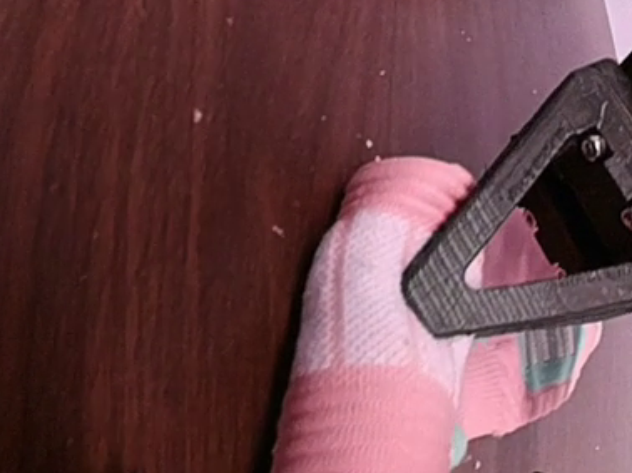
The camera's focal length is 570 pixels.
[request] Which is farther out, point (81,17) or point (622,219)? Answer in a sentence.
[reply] In terms of distance to the camera, between point (81,17) and point (622,219) the larger belongs to point (622,219).
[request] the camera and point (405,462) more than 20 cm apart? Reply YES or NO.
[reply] NO.
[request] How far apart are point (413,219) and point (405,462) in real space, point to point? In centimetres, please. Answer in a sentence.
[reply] Going straight from point (413,219) to point (405,462) covers 5.7 cm.
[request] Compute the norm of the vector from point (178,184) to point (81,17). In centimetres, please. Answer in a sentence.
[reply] The estimated distance from point (81,17) to point (178,184) is 4.0 cm.
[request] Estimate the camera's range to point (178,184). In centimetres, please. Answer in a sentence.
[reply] The camera is separated from point (178,184) by 11.5 cm.
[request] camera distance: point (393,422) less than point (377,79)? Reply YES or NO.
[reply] YES.
